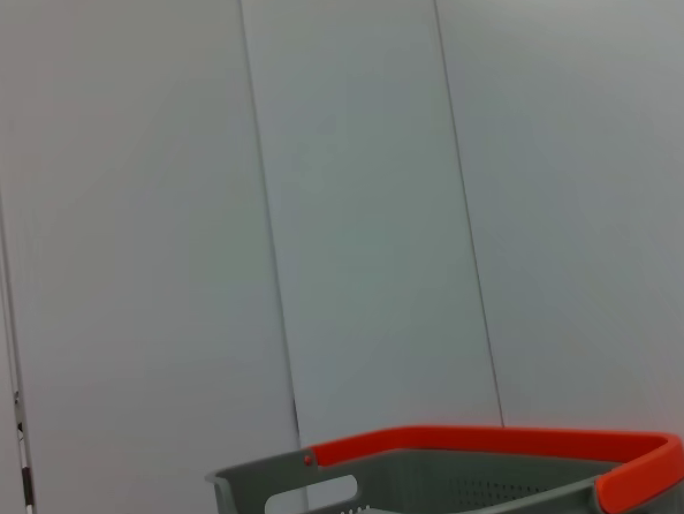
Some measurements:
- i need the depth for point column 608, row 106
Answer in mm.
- Maybe 574mm.
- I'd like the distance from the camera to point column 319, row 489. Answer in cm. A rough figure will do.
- I'd say 100cm.
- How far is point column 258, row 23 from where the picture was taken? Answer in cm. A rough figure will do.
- Approximately 105cm.
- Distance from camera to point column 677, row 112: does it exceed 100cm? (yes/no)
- no
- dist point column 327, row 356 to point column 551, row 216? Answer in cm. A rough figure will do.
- I get 42cm.
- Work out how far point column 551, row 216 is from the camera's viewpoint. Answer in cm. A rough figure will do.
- 63cm or so.
